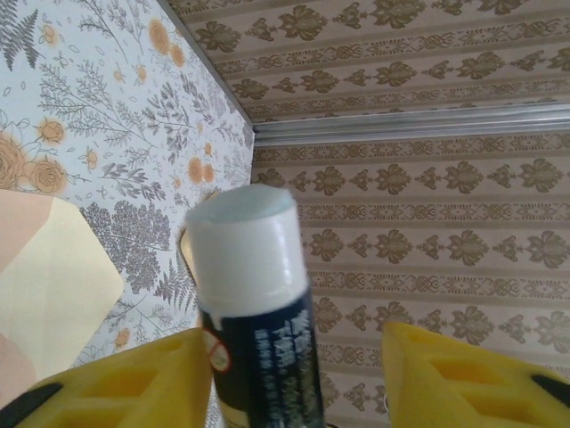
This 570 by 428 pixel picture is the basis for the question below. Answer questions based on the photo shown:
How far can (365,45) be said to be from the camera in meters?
0.55

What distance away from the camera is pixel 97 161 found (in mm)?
342

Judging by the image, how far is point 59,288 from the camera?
299mm

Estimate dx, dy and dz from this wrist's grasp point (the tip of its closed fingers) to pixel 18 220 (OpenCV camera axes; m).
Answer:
(-0.210, -0.030, 0.171)

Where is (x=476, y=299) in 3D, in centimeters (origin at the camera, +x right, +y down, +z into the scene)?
(34.6, 15.5, 63.0)

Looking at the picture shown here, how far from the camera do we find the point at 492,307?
0.62m

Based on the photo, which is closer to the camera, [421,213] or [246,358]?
[246,358]

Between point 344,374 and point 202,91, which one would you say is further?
point 344,374

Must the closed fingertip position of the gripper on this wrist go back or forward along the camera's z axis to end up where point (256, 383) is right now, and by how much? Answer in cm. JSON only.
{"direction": "back", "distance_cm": 2.5}

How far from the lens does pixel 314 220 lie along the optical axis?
0.75 meters

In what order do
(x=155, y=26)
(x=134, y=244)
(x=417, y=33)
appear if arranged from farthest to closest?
(x=417, y=33), (x=155, y=26), (x=134, y=244)

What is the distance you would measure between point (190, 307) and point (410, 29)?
52.2cm

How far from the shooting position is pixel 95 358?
0.34 m

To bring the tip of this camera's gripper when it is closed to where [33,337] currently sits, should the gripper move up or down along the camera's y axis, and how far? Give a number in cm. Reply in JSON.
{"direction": "down", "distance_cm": 6.5}

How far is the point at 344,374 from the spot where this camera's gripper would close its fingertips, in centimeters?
62.6

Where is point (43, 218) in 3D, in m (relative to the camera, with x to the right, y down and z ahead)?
(-0.202, 0.003, 0.284)

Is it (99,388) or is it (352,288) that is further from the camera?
(352,288)

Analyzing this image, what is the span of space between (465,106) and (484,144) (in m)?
0.09

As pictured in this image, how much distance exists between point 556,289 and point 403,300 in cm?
25.9

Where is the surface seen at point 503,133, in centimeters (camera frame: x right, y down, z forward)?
(43.4, -16.3, 69.2)

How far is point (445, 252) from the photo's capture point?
2.179ft

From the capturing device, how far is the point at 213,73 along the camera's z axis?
1.952 ft

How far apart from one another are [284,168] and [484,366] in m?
0.74

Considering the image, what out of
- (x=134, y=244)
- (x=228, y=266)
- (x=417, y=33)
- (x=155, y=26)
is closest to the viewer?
(x=228, y=266)

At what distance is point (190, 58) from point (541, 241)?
680mm

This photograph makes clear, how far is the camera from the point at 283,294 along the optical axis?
0.07 metres
